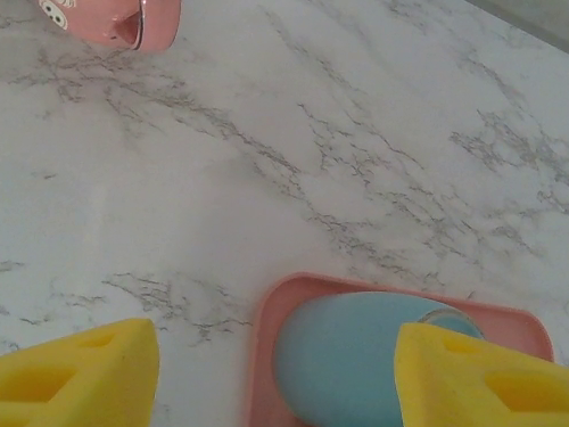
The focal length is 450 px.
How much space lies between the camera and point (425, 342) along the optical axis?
0.08 m

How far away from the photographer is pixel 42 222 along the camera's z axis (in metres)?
0.24

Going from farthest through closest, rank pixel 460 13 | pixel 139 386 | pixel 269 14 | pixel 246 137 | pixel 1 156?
1. pixel 460 13
2. pixel 269 14
3. pixel 246 137
4. pixel 1 156
5. pixel 139 386

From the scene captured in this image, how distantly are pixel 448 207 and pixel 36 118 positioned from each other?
314mm

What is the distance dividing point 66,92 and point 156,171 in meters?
0.07

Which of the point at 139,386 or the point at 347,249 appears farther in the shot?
the point at 347,249

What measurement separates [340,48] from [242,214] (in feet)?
0.57

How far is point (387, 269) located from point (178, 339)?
0.533 ft

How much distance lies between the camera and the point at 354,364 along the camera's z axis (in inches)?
8.68

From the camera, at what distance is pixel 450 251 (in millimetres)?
368

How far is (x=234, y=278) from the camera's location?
0.918ft

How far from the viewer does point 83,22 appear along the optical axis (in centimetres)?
24.8

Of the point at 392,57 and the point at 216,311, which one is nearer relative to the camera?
the point at 216,311

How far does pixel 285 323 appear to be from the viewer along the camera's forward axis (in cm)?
28.0

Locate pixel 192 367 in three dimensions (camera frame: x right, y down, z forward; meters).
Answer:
(-0.053, 0.088, 0.256)

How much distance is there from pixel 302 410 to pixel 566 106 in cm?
45.5

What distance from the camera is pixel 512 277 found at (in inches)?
15.58

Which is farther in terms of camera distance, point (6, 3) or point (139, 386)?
point (6, 3)

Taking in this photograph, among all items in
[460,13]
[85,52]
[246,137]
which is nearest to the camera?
[85,52]

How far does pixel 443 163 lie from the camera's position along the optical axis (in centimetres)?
38.9

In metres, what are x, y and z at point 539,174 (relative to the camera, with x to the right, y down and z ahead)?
(0.256, -0.039, 0.450)

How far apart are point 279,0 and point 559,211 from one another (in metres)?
0.34

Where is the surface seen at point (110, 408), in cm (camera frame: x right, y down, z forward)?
(-2.8, 3.1, 7.1)
